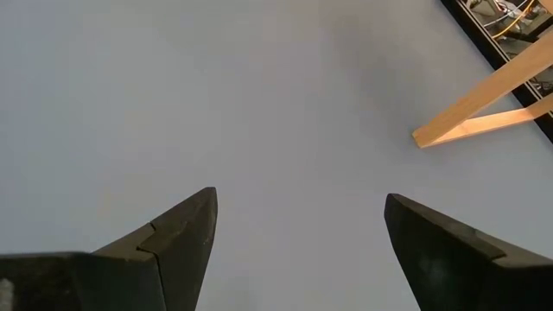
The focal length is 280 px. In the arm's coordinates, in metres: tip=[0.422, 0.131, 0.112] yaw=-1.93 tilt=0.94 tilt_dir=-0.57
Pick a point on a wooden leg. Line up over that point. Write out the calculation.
Wooden leg: pixel (484, 103)
Spot straight below the gripper: (250, 261)
Offset right in the picture ≈ 0.188 m
Offset up in the picture ≈ 0.129 m
Picture right, in the arm's axes = (cos(yaw), sin(yaw)) = (cos(-1.93), sin(-1.93)) = (-0.352, -0.936)
Picture up, in the arm's axes = (-sin(yaw), cos(yaw)) = (0.936, -0.352)
Move = offset right · picture right + offset up · picture up = 0.188 · (-0.352, -0.936) + 0.129 · (0.936, -0.352) = (0.055, -0.221) m
Target = tip + move = (0.422, 0.131) + (0.055, -0.221) = (0.477, -0.090) m
Distance to move = √(0.055² + (-0.221)²) = 0.228 m
Lined up to begin with (within 0.02 m)? 0.228 ≥ 0.02, so no
